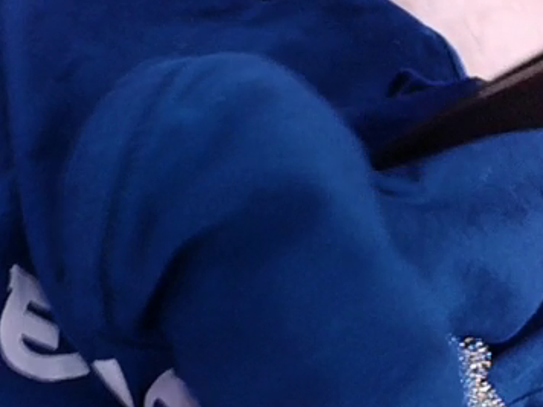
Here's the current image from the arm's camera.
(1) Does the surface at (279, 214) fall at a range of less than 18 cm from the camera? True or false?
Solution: True.
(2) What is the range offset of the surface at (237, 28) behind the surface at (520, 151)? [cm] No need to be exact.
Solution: 4 cm.
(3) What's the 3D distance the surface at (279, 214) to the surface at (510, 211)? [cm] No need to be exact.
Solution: 8 cm.
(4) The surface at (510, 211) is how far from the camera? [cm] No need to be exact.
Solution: 13 cm.
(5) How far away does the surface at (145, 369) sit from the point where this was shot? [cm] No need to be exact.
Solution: 12 cm.
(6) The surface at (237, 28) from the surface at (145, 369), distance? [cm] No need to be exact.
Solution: 12 cm.
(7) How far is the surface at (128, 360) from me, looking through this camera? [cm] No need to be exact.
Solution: 12 cm.
